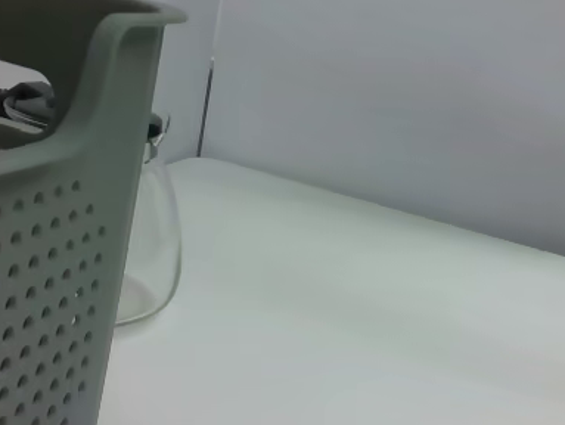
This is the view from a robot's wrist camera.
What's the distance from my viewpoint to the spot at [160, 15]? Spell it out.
Twelve inches.
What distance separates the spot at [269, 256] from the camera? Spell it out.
Twenty-seven inches.
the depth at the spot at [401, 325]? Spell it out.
Twenty-three inches.
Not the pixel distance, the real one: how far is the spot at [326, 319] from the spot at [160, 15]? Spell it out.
Thirteen inches.
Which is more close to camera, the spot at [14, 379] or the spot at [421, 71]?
The spot at [14, 379].
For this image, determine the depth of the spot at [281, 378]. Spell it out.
Nineteen inches.
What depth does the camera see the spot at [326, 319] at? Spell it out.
Twenty-three inches.
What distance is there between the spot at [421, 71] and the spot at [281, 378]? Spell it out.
Eighteen inches.
